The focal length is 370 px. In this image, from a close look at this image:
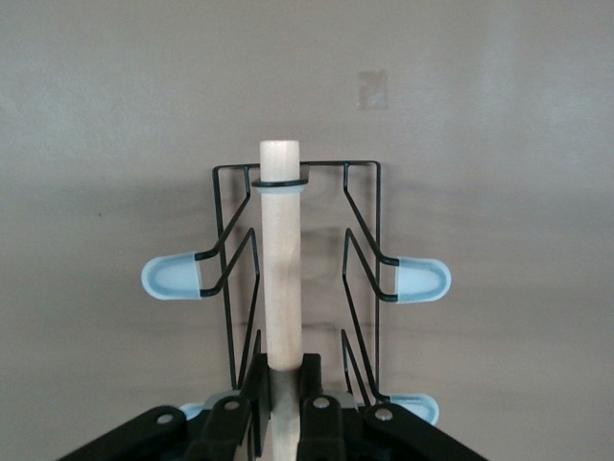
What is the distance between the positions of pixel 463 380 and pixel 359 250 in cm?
16.2

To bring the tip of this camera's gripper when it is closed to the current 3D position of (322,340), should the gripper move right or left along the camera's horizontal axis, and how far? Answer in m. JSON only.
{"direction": "right", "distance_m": 0.022}

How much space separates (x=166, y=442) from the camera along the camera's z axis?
0.104 meters

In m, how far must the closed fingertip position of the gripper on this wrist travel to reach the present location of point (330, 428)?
0.064

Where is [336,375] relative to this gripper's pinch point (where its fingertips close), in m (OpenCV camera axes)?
(0.035, 0.069, 0.182)

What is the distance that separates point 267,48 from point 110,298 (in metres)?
0.255

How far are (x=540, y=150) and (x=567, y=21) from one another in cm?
9.7

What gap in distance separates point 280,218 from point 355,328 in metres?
0.235

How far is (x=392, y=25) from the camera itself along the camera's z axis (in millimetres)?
286

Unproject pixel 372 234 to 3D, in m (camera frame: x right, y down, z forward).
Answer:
(0.054, 0.000, 0.320)

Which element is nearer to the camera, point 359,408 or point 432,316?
point 359,408

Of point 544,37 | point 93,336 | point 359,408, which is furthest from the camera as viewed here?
point 93,336

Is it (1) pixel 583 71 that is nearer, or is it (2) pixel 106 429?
(1) pixel 583 71

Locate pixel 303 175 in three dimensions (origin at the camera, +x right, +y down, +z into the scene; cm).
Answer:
(-0.5, -4.3, 26.9)

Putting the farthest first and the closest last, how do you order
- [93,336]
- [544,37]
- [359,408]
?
[93,336]
[544,37]
[359,408]

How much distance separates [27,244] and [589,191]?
1.599ft

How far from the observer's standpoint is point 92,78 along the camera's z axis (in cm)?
29.7

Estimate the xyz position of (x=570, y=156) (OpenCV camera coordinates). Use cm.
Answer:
(21.5, -6.5, 30.4)

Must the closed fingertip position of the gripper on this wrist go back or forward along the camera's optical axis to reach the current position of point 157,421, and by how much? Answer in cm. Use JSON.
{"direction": "back", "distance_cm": 5.7}

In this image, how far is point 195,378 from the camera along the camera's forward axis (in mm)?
350

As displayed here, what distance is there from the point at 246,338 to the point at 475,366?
214mm

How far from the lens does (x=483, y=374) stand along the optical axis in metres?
0.344

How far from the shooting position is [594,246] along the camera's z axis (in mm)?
319

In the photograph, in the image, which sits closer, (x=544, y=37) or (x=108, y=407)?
(x=544, y=37)

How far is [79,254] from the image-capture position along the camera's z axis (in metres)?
0.327

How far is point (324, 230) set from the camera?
0.319 meters

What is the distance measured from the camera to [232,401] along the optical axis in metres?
0.119
